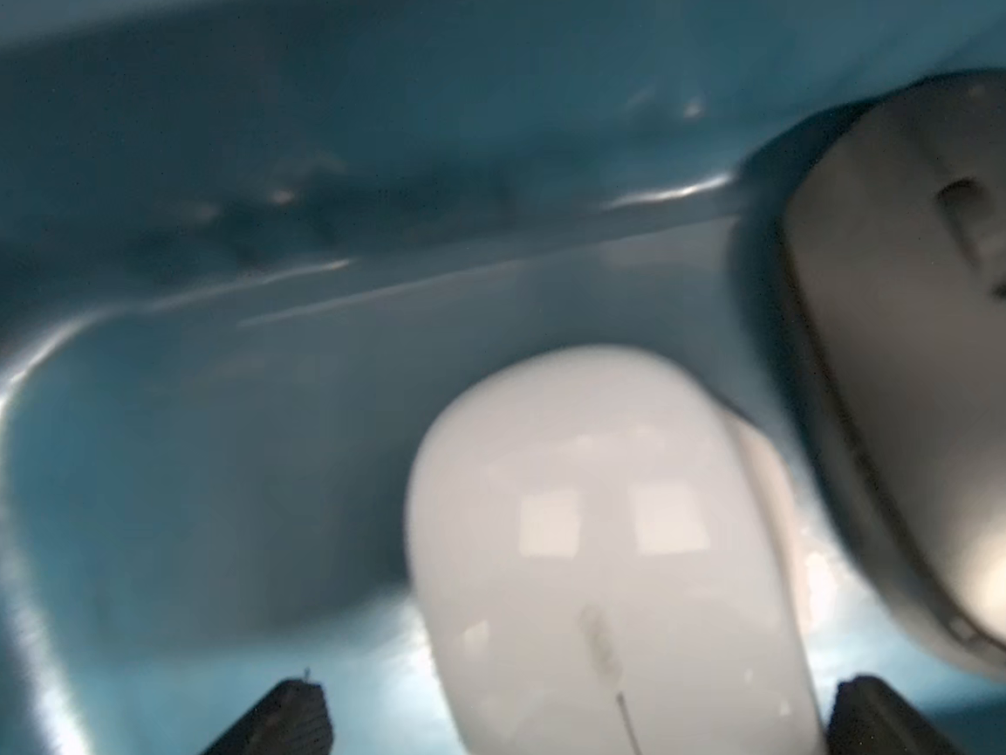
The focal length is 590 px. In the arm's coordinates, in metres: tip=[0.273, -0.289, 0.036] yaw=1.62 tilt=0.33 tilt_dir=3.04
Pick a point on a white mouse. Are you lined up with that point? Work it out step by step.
White mouse: at (605, 604)
Going straight down, the gripper lands at: (568, 706)
Error right in the image ≈ 0.004 m
Error up in the image ≈ 0.022 m
Image right, in the arm's axes = (cos(yaw), sin(yaw)) = (cos(1.62), sin(1.62)) = (-0.049, 0.999)
Image up, in the arm's axes = (-sin(yaw), cos(yaw)) = (-0.999, -0.049)
Move = error right × image right + error up × image up = 0.004 × (-0.049, 0.999) + 0.022 × (-0.999, -0.049) = (-0.022, 0.003) m
New position = tip + move = (0.273, -0.289) + (-0.022, 0.003) = (0.251, -0.286) m
Length of the move = √((-0.022)² + 0.003²) = 0.022 m
Lined up (within 0.02 m)? 0.022 ≥ 0.02, so no
